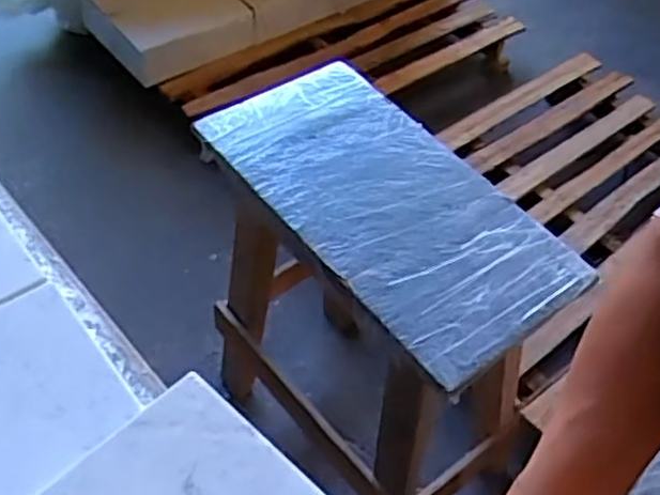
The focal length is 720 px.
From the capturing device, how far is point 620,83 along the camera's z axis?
1.784 metres

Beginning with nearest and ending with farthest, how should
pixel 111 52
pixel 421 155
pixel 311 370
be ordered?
pixel 421 155 → pixel 311 370 → pixel 111 52

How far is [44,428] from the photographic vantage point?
53.7 centimetres

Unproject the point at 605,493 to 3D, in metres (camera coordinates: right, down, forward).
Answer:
(0.150, 0.134, 0.385)

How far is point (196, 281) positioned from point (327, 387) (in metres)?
0.381

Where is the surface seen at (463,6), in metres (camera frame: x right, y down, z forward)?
(0.369, -0.663, 1.925)

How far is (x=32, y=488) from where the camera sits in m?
0.502

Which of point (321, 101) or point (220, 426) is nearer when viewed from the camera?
point (220, 426)

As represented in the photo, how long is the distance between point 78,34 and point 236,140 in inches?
49.99

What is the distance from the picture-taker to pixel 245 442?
1.693 ft

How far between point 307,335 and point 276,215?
1.886 feet

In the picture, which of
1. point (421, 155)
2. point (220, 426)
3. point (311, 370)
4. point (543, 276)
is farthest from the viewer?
point (311, 370)

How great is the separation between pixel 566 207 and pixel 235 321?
77.8 centimetres

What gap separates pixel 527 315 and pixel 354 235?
22.3 cm

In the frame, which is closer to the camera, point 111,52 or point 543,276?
point 543,276

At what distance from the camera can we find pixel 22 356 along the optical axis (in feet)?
1.892

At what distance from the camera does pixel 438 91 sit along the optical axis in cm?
188.2

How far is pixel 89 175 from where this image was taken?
181.0cm

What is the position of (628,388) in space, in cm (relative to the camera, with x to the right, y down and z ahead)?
(15.9, 7.5, 37.4)

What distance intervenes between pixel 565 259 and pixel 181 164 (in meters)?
1.138

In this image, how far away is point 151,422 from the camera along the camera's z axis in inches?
20.81

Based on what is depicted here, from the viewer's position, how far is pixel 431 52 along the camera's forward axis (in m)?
1.840

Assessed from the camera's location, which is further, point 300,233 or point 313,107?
point 313,107
